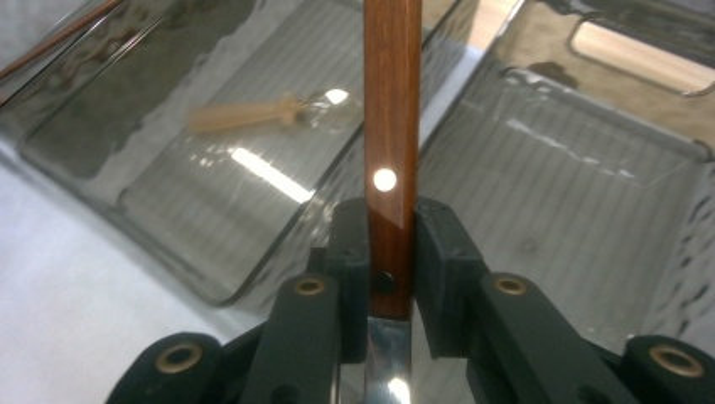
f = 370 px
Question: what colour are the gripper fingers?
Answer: The gripper fingers are black.

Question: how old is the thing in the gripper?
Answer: Can't tell its age from a photo.

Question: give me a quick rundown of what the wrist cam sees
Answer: The gripper is holding something with a brown wooden handle and a shiny metal part below it. Behind it are two clear ribbed trays, and the left one has a utensil with a light tan handle in it. There's a pale surface at the lower left.

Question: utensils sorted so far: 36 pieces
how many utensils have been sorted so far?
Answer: 36 pieces.

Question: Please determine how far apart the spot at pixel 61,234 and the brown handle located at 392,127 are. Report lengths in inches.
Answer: 11.1

